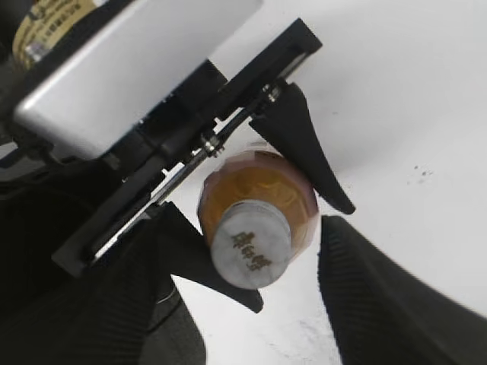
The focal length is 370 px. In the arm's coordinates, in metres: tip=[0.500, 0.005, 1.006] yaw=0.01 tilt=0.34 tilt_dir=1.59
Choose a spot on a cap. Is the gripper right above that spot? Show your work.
Cap: at (251, 252)
Spot straight below the gripper: (241, 233)
Offset right in the image ≈ 0.004 m
Offset up in the image ≈ -0.008 m
Image right, in the arm's axes = (cos(yaw), sin(yaw)) = (cos(0.01), sin(0.01)) = (1.000, 0.010)
Image up, in the arm's axes = (-sin(yaw), cos(yaw)) = (-0.010, 1.000)
Move = offset right × image right + offset up × image up = 0.004 × (1.000, 0.010) + (-0.008) × (-0.010, 1.000) = (0.004, -0.008) m
New position = tip + move = (0.500, 0.005) + (0.004, -0.008) = (0.504, -0.003) m
Distance to move = √(0.004² + (-0.008)²) = 0.009 m
Lined up (within 0.02 m)? 0.009 < 0.02, so yes
